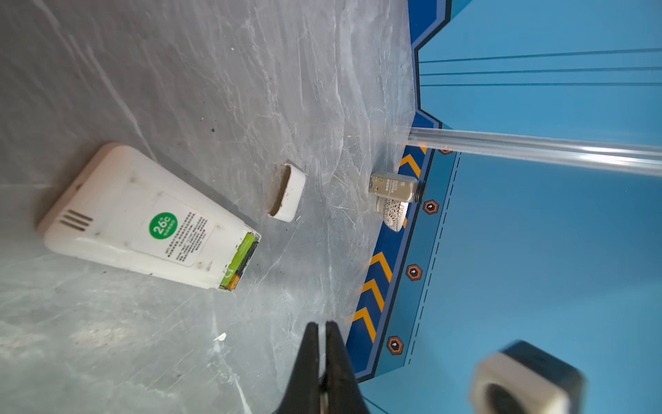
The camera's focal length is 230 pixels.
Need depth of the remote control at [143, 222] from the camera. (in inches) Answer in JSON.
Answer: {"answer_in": 4.9}
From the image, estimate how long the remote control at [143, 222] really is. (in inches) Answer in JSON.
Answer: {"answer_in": 4.7}
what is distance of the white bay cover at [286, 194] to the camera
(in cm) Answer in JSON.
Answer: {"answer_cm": 23.2}
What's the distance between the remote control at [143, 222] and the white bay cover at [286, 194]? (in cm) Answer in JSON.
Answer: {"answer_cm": 12.4}
